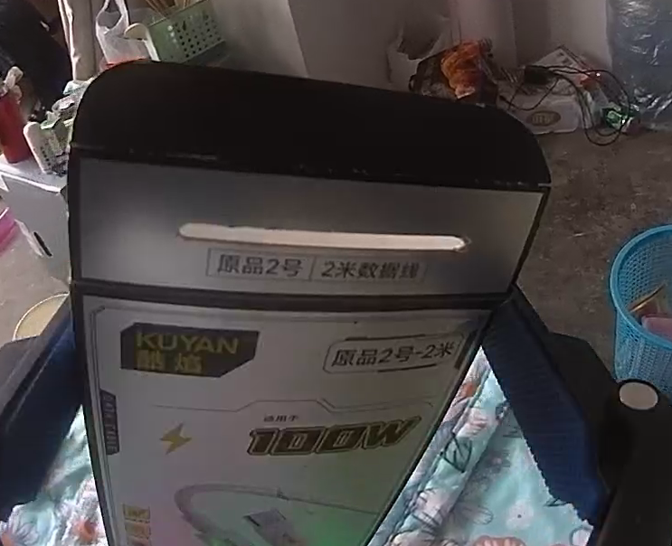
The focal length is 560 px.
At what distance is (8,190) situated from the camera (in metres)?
1.080

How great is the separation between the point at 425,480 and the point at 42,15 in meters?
1.545

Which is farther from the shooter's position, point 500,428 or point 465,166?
point 500,428

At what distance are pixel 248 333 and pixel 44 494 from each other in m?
0.386

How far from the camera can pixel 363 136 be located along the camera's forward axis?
3.09 inches

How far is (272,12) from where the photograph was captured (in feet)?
4.052

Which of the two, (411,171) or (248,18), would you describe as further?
(248,18)

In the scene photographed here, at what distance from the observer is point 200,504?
128 millimetres

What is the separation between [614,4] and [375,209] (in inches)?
57.08

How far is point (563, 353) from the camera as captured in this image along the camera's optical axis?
0.092 m

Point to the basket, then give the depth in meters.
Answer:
[651, 310], 0.805 meters

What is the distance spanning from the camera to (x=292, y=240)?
0.080 metres

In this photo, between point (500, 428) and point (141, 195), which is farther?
point (500, 428)

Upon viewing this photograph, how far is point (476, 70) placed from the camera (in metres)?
1.300

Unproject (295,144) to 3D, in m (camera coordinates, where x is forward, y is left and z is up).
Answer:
(0.075, 0.006, 0.018)

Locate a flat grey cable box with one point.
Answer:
[285, 382]

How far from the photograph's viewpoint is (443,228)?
84mm

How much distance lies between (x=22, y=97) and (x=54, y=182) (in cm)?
44.8

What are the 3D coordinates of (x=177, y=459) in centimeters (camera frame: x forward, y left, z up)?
(11.3, 3.3, -4.2)
